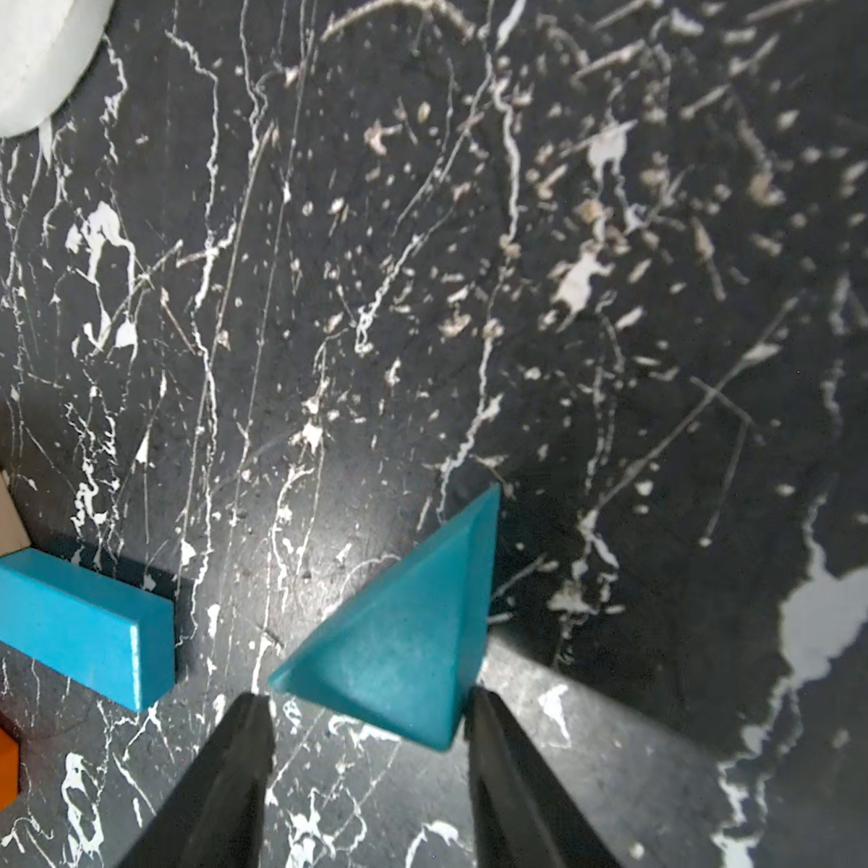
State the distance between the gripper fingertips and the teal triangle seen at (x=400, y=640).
Around 0.9 in.
